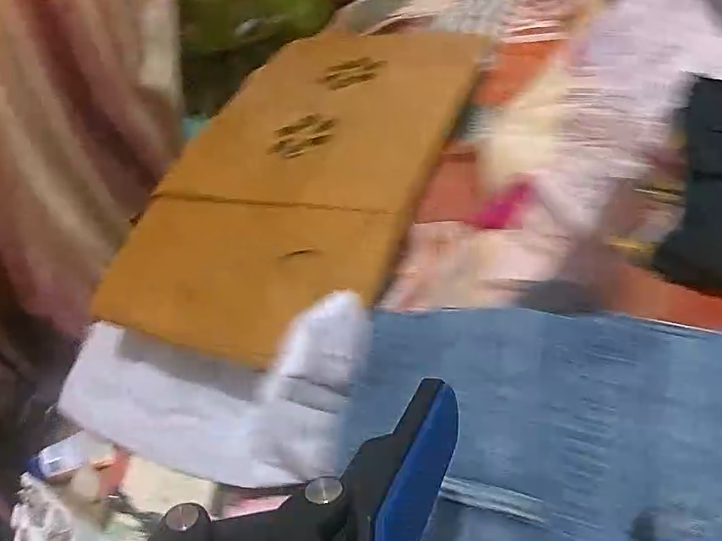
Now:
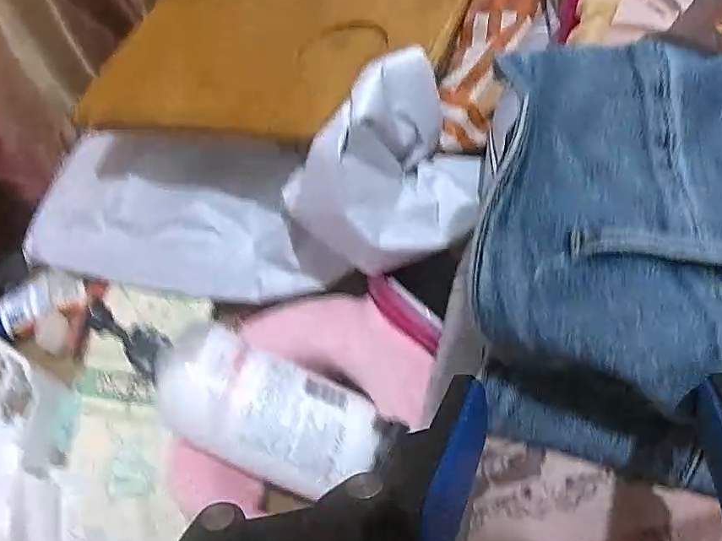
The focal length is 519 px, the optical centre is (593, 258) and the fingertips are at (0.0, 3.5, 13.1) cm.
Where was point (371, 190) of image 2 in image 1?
[311, 425]
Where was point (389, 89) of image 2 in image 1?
[318, 340]
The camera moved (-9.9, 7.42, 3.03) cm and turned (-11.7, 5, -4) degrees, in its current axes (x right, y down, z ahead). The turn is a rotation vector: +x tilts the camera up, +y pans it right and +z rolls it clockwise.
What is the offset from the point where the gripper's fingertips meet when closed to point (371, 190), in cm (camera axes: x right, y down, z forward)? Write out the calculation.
Same point in image 1: (311, 425)
Lens distortion: too large to triangulate
Estimated depth ≈ 27.1 cm
Right of the camera ≈ -12.4 cm
Down from the camera ≈ -3.8 cm
From the fingertips = (right, down, depth) − fingertips = (-12.4, -3.8, 27.1) − (0.0, 3.5, 13.1) = (-12.4, -7.3, 14.0) cm
Between the fingers? no
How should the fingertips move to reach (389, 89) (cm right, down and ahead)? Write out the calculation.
Same point in image 1: (318, 340)
Lens distortion: too large to triangulate
Estimated depth ≈ 27.6 cm
Right of the camera ≈ -11.9 cm
Down from the camera ≈ -9.8 cm
From the fingertips = (right, down, depth) − fingertips = (-11.9, -9.8, 27.6) − (0.0, 3.5, 13.1) = (-11.9, -13.3, 14.5) cm
Between the fingers? no
